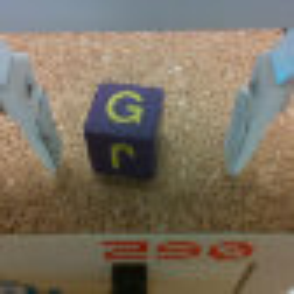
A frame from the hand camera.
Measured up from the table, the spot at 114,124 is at 3.6 cm.
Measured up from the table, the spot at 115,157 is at 1.7 cm.
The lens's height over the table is 17.2 cm.
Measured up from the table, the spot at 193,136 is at 0.0 cm.
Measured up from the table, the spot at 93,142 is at 2.7 cm.
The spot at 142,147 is 2.9 cm above the table.
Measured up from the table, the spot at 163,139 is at 0.0 cm.
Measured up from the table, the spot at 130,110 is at 3.6 cm.
